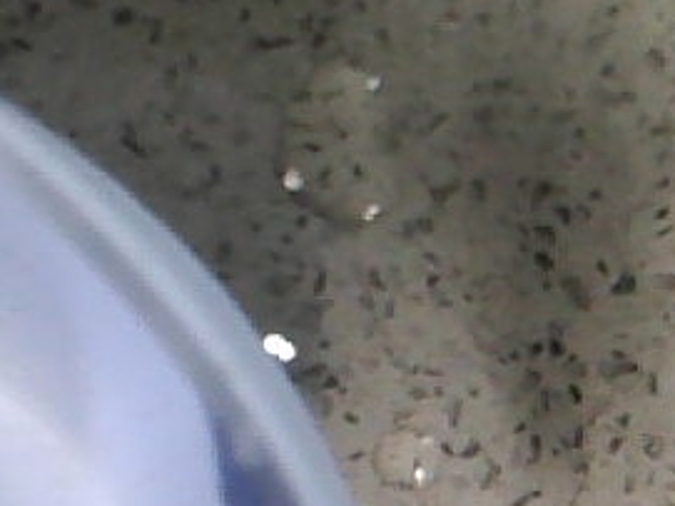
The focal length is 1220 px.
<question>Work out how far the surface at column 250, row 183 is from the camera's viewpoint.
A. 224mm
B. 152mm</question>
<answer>B</answer>
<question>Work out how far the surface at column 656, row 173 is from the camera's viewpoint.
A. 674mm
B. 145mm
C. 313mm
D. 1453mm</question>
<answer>B</answer>
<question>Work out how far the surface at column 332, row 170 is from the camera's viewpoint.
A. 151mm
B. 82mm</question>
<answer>A</answer>
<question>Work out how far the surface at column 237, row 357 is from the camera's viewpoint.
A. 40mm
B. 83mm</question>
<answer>B</answer>
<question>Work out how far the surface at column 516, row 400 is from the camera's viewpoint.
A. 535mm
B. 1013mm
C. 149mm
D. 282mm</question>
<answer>C</answer>
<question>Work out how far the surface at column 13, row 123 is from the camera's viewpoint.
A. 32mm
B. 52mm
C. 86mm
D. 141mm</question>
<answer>C</answer>
